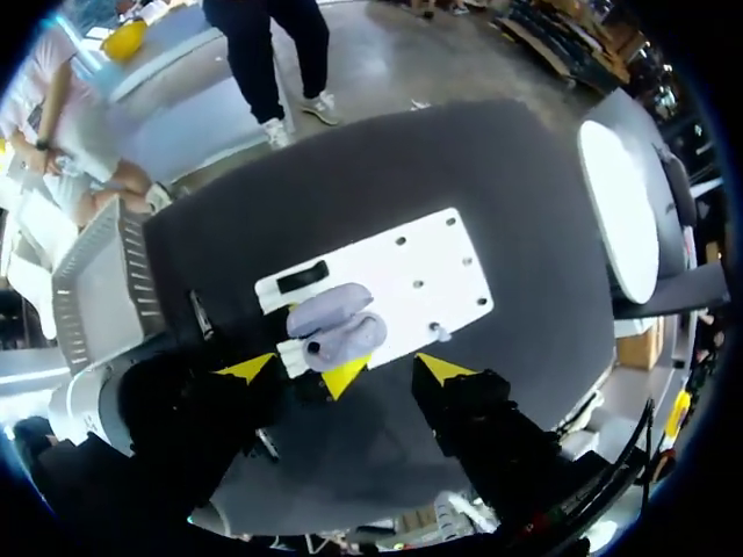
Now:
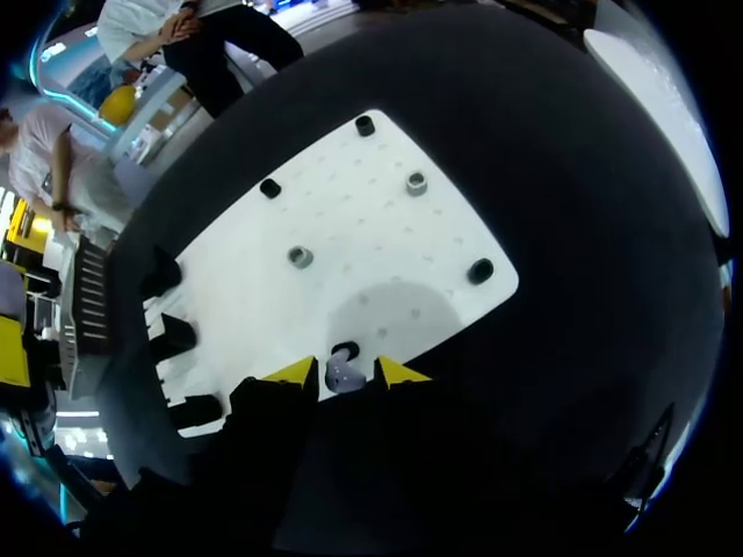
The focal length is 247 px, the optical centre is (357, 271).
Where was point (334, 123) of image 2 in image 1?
[431, 205]
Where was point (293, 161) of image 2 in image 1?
[411, 225]
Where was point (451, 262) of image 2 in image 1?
[475, 295]
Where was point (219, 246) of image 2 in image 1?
[362, 264]
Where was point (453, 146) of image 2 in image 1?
[482, 241]
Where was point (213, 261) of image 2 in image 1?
[356, 273]
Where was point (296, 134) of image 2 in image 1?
[408, 201]
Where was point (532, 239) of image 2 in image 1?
[501, 289]
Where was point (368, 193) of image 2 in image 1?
[450, 259]
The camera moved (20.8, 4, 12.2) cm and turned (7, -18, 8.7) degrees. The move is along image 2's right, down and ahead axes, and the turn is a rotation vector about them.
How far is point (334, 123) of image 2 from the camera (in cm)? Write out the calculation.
In image 1: (431, 205)
Lens distortion: too large to triangulate
Depth by eye ≈ 16.9 cm
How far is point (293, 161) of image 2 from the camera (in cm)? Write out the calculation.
In image 1: (411, 225)
Lens distortion: too large to triangulate
Depth by eye ≈ 16.5 cm
